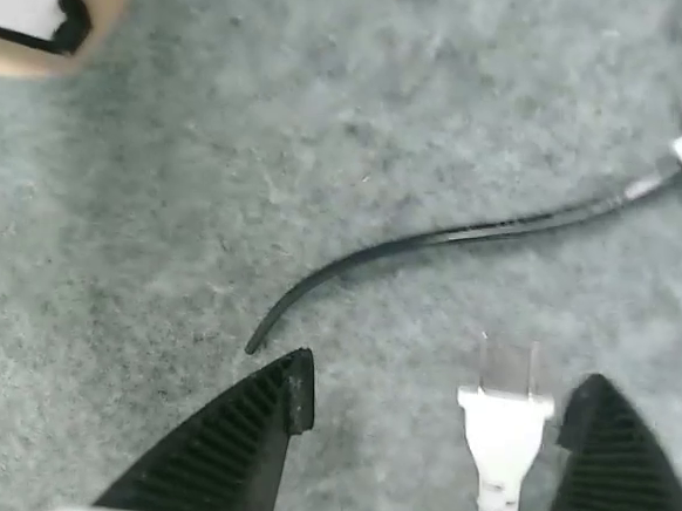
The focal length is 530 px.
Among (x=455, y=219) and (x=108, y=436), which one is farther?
(x=108, y=436)

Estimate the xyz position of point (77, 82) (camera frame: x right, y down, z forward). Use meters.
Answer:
(-0.084, -0.055, 0.170)

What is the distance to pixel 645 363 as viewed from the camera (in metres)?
0.141

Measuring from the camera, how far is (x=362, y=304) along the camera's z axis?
0.524 feet

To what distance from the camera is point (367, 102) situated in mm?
148

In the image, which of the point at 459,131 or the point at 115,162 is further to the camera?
the point at 115,162

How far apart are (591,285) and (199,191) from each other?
4.63 inches

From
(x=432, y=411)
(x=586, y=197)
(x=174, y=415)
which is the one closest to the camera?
(x=586, y=197)

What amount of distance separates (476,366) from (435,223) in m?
0.044

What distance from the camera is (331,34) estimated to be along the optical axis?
0.480 feet

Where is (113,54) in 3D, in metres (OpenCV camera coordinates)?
(-0.070, -0.062, 0.165)

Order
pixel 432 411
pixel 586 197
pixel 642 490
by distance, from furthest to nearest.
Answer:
1. pixel 432 411
2. pixel 586 197
3. pixel 642 490

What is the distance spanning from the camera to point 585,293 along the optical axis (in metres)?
0.142

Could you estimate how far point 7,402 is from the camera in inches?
8.13

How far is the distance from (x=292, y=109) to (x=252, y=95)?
1.3 cm

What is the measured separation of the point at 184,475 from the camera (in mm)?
86

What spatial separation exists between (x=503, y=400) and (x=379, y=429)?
4.1cm

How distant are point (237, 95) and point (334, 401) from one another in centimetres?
9.9

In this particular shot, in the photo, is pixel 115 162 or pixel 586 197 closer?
pixel 586 197

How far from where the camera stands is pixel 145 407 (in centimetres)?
18.8

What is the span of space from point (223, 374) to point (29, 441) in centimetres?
9.3

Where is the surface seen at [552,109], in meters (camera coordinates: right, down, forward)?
(0.054, -0.038, 0.136)

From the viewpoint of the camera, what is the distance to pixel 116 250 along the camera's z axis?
0.179 meters
